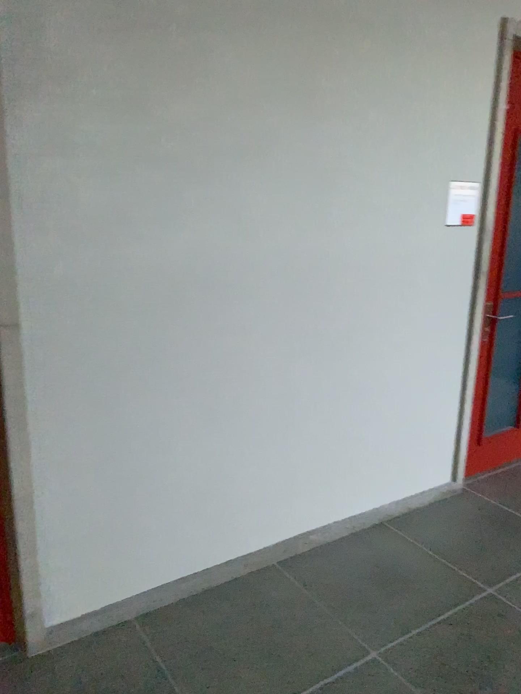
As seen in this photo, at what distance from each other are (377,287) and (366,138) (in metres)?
0.66

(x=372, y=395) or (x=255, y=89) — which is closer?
(x=255, y=89)

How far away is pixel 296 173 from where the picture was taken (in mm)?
2307

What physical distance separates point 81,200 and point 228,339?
0.77 metres

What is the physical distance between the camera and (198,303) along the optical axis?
2.19 m

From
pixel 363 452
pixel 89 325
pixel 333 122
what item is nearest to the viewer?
pixel 89 325

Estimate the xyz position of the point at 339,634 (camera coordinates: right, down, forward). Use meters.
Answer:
(0.30, 1.12, 2.18)

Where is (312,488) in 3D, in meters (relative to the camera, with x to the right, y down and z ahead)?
(0.25, 0.71, 2.73)

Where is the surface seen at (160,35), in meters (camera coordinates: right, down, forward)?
(-0.33, -1.00, 1.89)

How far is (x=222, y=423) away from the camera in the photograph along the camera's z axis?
2369 millimetres

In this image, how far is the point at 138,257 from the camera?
2.01 m

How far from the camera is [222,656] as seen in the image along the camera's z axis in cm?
207

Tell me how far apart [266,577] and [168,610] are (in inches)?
17.7

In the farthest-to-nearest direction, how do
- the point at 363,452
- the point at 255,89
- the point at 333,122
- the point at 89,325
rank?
the point at 363,452 > the point at 333,122 > the point at 255,89 > the point at 89,325

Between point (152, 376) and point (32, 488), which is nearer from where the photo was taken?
point (32, 488)

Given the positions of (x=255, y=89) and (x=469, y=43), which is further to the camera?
(x=469, y=43)

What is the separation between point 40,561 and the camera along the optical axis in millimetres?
2047

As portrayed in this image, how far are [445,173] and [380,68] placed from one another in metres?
0.63

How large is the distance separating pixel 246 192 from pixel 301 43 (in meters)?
0.60

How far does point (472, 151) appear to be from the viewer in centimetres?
287

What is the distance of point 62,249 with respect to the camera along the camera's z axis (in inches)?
73.1

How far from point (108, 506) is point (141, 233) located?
1.02 m

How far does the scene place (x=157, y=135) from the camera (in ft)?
6.43
